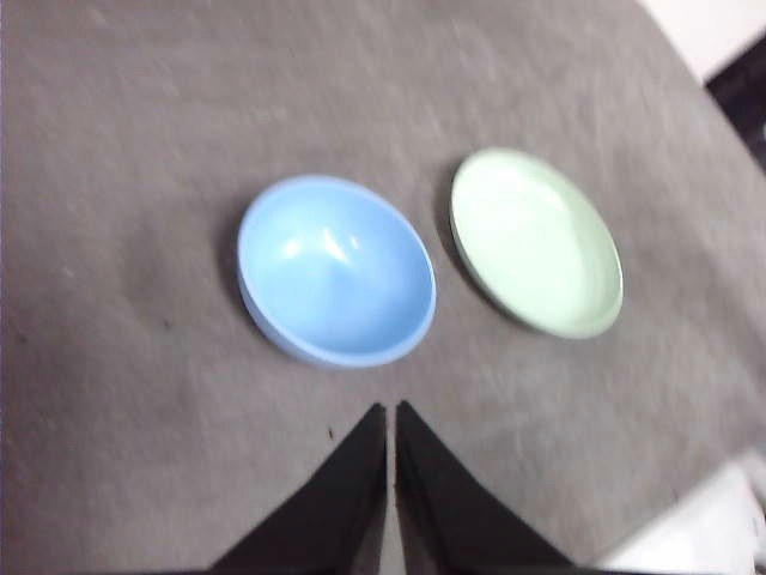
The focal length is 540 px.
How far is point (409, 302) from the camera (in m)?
0.392
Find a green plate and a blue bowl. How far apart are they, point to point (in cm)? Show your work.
Green plate: at (533, 240), depth ≈ 53.9 cm
Blue bowl: at (339, 284), depth ≈ 40.1 cm
Difference across the image ≈ 18.5 cm
Depth difference = 53.9 - 40.1 = 13.8 cm
Total distance = √(difference across the image² + depth difference²) = √(18.5² + 13.8²) = 23.1 cm
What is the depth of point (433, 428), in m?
0.392
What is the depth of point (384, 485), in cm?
11.0
